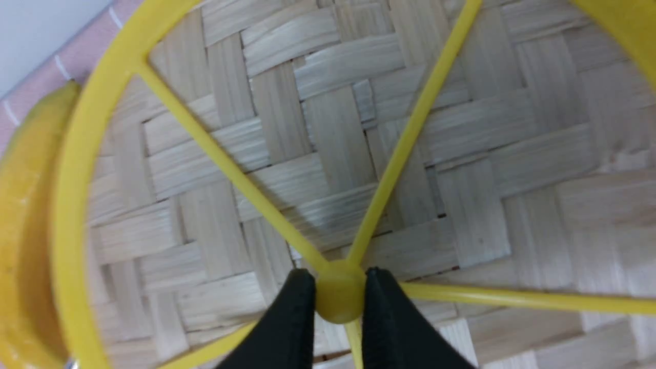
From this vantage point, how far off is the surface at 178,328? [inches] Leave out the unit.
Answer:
5.6
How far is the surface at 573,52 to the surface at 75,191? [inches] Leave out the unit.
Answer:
6.0
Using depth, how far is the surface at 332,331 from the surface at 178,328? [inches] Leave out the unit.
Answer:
1.9
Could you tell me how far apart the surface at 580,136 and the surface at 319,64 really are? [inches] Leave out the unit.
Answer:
2.9
